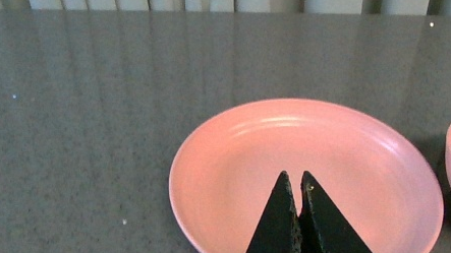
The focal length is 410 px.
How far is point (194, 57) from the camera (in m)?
0.531
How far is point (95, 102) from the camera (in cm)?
43.4
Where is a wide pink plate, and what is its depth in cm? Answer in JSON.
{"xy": [380, 182], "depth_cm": 32.3}
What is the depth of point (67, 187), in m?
0.324
